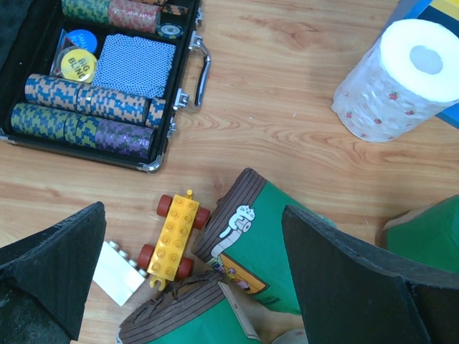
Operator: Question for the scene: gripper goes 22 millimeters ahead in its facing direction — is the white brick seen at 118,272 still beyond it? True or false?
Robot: true
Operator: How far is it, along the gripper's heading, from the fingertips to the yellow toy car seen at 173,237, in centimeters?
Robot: 9.0 centimeters
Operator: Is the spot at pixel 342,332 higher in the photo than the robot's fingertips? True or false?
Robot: false
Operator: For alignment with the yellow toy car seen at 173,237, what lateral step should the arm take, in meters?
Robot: 0.025 meters to the left
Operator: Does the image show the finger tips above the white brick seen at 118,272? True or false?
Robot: true
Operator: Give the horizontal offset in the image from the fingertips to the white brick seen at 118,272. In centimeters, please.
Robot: 8.5 centimeters to the left
